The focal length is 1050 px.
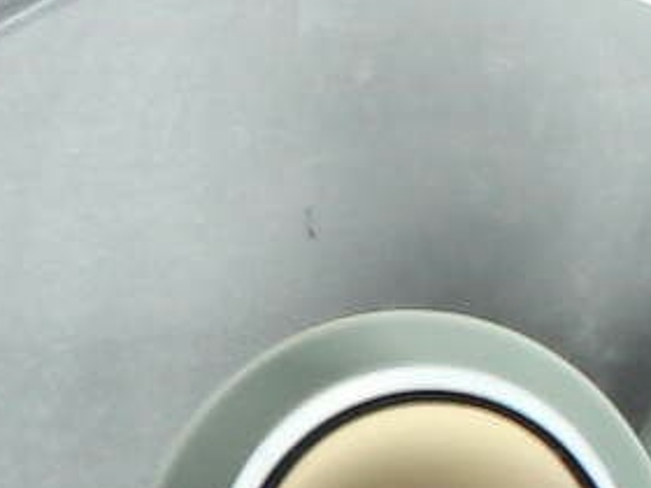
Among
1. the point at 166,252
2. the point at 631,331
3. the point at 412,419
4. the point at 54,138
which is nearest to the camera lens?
the point at 412,419

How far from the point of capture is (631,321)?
1.461ft

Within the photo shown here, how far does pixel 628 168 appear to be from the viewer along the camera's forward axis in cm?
47.9

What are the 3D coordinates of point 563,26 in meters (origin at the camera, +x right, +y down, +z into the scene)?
(0.118, -0.108, 0.522)

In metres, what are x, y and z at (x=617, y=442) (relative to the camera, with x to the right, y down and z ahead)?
(0.036, 0.025, 0.128)

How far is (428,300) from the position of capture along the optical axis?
1.512ft

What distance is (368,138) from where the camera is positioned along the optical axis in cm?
50.0

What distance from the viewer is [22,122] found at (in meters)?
0.523

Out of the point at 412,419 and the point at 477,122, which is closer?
the point at 412,419

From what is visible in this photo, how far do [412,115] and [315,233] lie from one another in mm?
77

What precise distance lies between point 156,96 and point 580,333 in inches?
9.11

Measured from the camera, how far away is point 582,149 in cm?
48.6

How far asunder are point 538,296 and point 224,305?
138 mm

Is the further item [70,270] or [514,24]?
[514,24]

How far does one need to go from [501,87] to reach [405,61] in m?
0.049

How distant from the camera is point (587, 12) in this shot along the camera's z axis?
0.524m

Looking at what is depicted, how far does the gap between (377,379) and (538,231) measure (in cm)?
36.4

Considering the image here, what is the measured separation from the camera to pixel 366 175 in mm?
491

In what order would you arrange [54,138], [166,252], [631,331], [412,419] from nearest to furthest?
[412,419] < [631,331] < [166,252] < [54,138]

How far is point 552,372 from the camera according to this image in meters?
0.129

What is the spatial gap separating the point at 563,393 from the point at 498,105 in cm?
38.7

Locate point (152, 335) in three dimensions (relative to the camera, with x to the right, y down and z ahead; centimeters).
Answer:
(-7.4, 4.0, 46.6)

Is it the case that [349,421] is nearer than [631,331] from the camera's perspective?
Yes
